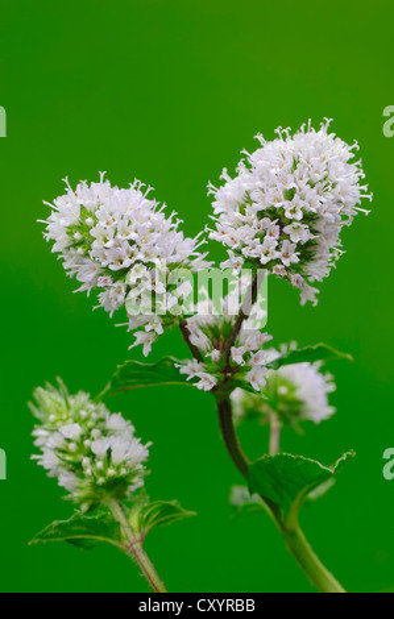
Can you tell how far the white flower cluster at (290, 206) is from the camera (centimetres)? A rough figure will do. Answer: 17 cm
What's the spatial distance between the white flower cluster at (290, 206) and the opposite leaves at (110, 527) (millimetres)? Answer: 60 mm
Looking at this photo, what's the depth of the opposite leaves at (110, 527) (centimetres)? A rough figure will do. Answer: 19 cm
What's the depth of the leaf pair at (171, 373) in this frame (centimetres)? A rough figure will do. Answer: 19 cm
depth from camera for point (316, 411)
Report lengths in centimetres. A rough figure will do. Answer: 23 cm
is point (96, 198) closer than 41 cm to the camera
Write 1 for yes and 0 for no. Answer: 1
